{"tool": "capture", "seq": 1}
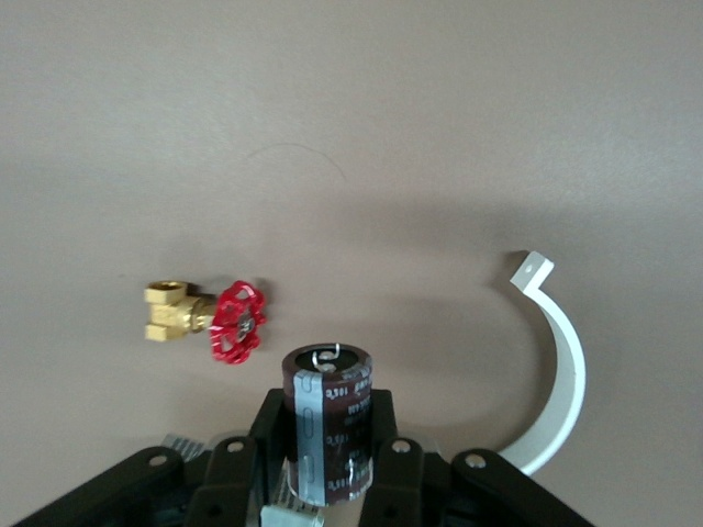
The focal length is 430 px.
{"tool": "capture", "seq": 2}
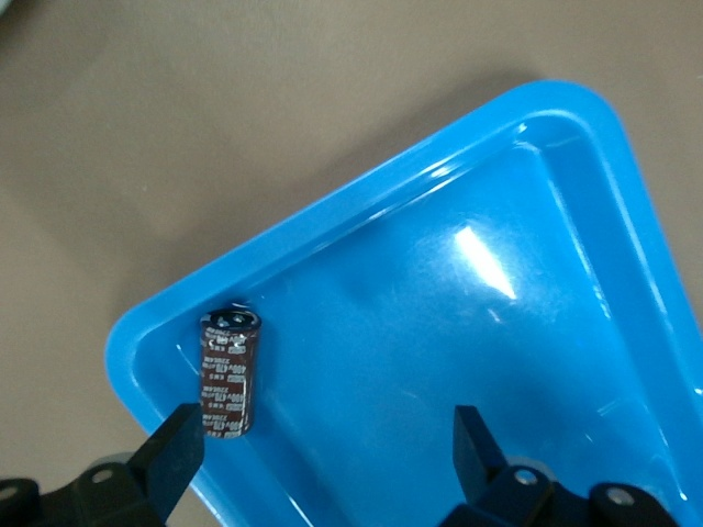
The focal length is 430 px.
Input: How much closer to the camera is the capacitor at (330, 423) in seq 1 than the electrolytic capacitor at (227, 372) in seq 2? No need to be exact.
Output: 8 cm.
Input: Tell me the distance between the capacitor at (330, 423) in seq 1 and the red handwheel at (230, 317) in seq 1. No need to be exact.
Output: 14 cm.
